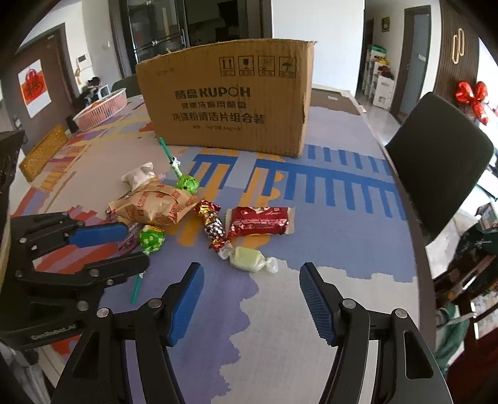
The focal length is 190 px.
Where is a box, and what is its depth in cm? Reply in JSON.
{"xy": [242, 94], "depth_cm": 18.3}
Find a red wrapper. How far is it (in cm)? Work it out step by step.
Pixel: (244, 220)
Edges: (259, 207), (261, 234)
Size in the image = √((261 - 259)² + (234 - 207)²) = 27 px
True size ≈ 2.3 cm
Depth = focal length × true size / size in the image = 190 × 2.3 / 27 = 16.2 cm
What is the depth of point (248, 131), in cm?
22.4
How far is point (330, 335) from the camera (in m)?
0.064
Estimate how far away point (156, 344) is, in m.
0.050
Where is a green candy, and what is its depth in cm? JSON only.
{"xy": [151, 237], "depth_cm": 15.0}
